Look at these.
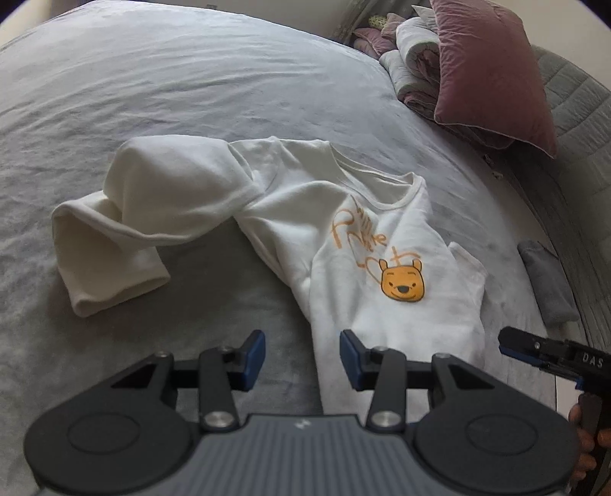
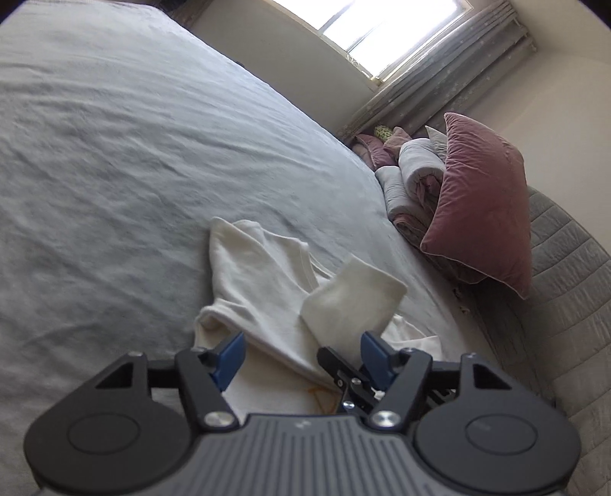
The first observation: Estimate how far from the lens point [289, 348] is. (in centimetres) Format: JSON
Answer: {"result_cm": 21.8}
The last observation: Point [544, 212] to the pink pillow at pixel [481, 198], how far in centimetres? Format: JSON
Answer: {"result_cm": 63.8}
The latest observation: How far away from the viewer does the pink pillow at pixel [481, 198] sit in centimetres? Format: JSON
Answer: {"result_cm": 70.9}
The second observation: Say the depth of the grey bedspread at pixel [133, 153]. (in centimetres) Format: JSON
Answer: {"result_cm": 24.5}
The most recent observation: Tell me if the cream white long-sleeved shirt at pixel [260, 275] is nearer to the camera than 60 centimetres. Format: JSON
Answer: {"result": true}
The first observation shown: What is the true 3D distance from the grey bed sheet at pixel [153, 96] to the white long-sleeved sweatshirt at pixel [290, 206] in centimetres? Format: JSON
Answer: {"result_cm": 28.9}
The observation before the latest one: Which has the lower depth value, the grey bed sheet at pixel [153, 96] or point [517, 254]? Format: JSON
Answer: {"result": "grey bed sheet at pixel [153, 96]"}
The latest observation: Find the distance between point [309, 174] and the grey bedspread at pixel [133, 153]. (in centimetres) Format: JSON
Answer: {"result_cm": 41.6}
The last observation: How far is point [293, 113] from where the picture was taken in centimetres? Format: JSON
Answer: {"result_cm": 100.6}
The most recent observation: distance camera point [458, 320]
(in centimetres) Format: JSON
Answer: {"result_cm": 72.7}
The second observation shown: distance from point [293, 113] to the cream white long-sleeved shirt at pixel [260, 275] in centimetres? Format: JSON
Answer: {"result_cm": 97.5}
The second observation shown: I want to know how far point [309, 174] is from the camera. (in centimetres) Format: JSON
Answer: {"result_cm": 60.4}
